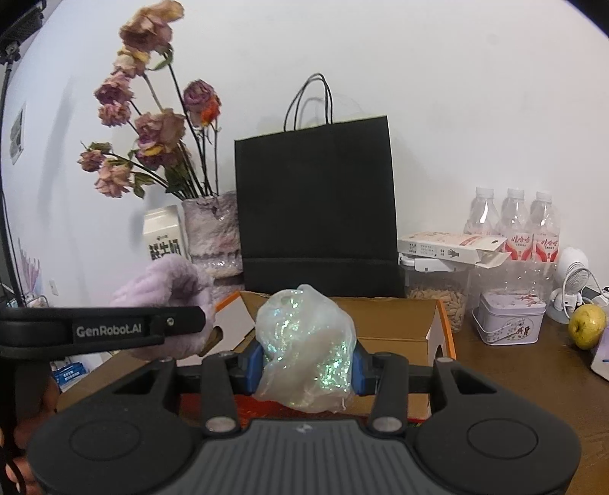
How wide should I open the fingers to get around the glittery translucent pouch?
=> 4 cm
